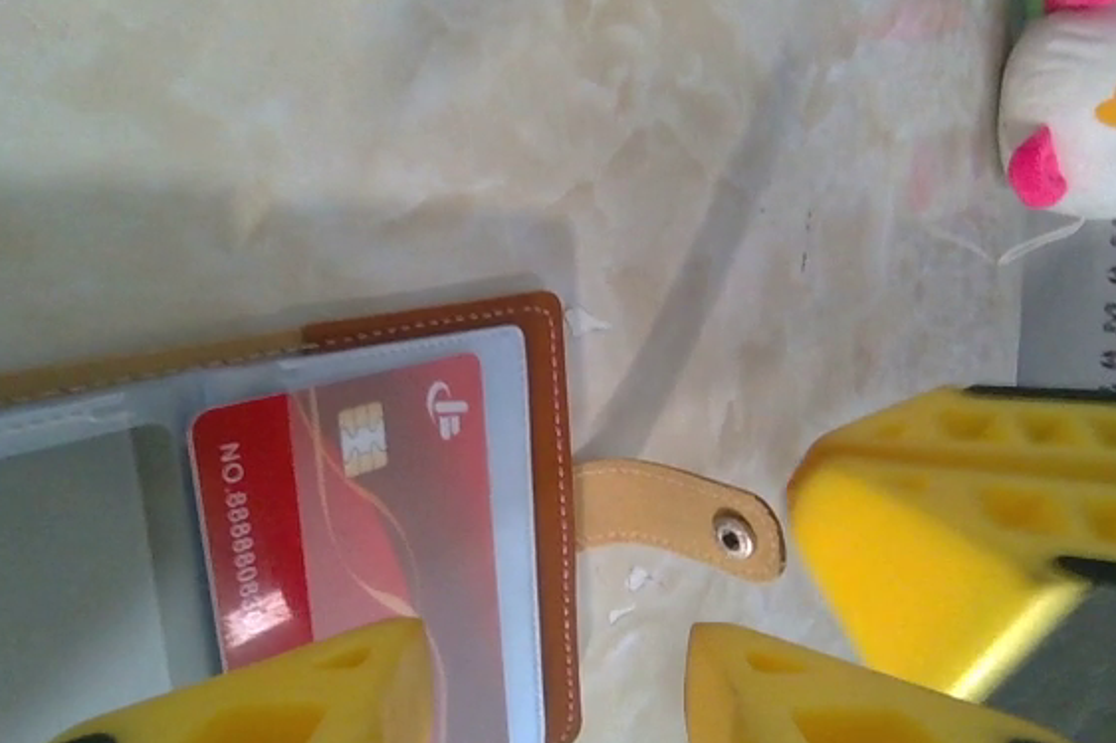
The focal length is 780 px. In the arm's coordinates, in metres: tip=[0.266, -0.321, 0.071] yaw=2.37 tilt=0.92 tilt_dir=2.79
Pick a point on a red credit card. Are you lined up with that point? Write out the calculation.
Red credit card: at (357, 528)
Spot straight below the gripper: (342, 571)
Error right in the image ≈ 0.002 m
Error up in the image ≈ 0.006 m
Image right, in the arm's axes = (cos(yaw), sin(yaw)) = (cos(2.37), sin(2.37)) = (-0.717, 0.697)
Image up, in the arm's axes = (-sin(yaw), cos(yaw)) = (-0.697, -0.717)
Move = error right × image right + error up × image up = 0.002 × (-0.717, 0.697) + 0.006 × (-0.697, -0.717) = (-0.006, -0.003) m
Goal = tip + move = (0.266, -0.321) + (-0.006, -0.003) = (0.260, -0.324) m
Length of the move = √((-0.006)² + (-0.003)²) = 0.007 m
Lined up (within 0.02 m)? 0.007 < 0.02, so yes
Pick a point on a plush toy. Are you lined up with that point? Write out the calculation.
Plush toy: at (1103, 72)
Spot straight below the gripper: (342, 571)
Error right in the image ≈ 0.377 m
Error up in the image ≈ 0.142 m
Image right, in the arm's axes = (cos(yaw), sin(yaw)) = (cos(2.37), sin(2.37)) = (-0.717, 0.697)
Image up, in the arm's axes = (-sin(yaw), cos(yaw)) = (-0.697, -0.717)
Move = error right × image right + error up × image up = 0.377 × (-0.717, 0.697) + 0.142 × (-0.697, -0.717) = (-0.369, 0.161) m
Goal = tip + move = (0.266, -0.321) + (-0.369, 0.161) = (-0.103, -0.160) m
Length of the move = √((-0.369)² + 0.161²) = 0.403 m
Lined up (within 0.02 m)? 0.403 ≥ 0.02, so no
